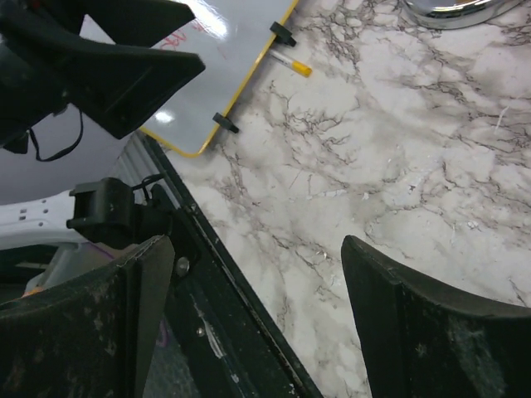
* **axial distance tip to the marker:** 0.370 meters
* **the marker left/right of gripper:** Right
